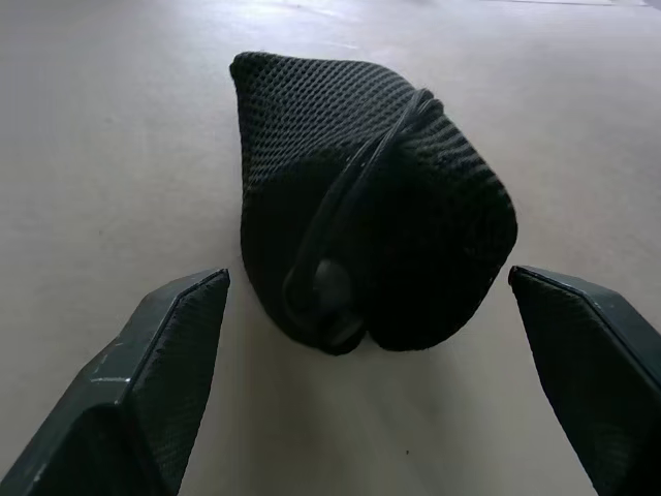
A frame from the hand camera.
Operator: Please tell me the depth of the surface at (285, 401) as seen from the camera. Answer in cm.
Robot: Its depth is about 11cm.
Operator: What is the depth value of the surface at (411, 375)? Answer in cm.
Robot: It's roughly 12cm from the lens.
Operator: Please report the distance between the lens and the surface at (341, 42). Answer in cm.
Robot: 25cm or so.
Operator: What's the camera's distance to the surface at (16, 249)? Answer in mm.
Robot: Maybe 120mm.
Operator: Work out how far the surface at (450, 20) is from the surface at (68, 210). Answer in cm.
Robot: About 31cm.
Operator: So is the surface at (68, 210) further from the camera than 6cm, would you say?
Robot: yes
